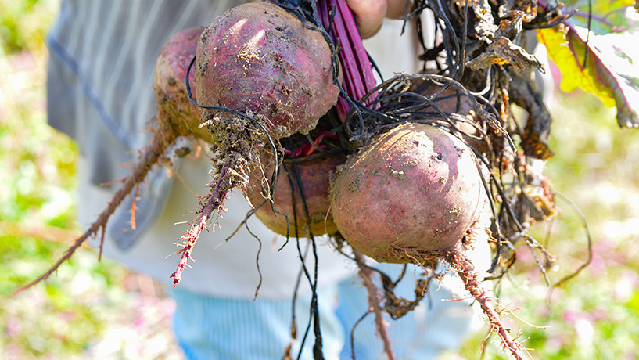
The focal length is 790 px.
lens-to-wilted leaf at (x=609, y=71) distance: 18.5 inches
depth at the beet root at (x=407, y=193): 16.3 inches
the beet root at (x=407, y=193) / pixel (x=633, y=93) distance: 6.3 inches
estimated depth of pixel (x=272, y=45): 16.3 inches
